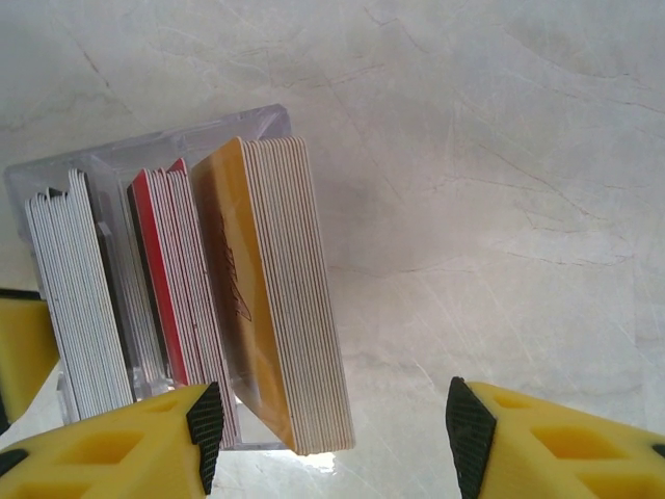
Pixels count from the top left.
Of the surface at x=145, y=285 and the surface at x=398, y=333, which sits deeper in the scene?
surface at x=398, y=333
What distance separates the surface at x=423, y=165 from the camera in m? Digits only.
0.175
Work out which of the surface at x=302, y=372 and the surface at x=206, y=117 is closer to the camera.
surface at x=302, y=372
